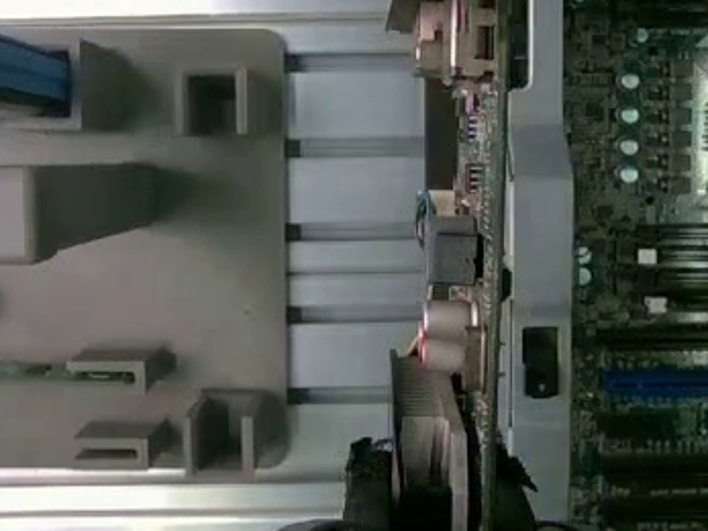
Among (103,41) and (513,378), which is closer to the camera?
(513,378)

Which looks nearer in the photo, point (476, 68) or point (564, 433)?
point (476, 68)

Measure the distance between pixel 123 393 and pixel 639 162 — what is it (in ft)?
0.858

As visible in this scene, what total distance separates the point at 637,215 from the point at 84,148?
255 mm

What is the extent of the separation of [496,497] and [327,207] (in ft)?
0.875

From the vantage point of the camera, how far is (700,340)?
0.359 metres

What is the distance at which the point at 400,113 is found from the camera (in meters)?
0.373

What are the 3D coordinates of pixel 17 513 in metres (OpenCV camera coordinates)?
(-0.166, 0.122, 0.409)

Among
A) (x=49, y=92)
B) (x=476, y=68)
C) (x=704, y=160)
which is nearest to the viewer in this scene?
(x=476, y=68)

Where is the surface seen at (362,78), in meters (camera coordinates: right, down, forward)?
(0.004, -0.087, 0.372)

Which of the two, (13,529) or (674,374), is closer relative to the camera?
(674,374)

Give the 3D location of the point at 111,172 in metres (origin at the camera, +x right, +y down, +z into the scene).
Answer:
(-0.099, -0.038, 0.331)

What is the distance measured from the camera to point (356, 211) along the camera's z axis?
38.0 cm

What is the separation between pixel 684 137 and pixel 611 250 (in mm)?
59

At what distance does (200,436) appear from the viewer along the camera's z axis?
1.188ft

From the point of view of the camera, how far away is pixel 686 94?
341 mm

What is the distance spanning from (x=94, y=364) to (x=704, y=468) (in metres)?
0.283

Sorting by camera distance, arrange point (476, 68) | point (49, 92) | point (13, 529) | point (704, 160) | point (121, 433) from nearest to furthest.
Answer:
point (476, 68)
point (49, 92)
point (704, 160)
point (121, 433)
point (13, 529)

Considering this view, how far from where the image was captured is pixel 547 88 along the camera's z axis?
219 millimetres

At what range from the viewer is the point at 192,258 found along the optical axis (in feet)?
1.251

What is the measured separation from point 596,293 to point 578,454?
0.076 m

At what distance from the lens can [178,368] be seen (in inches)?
15.30

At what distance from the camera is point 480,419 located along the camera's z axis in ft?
0.435
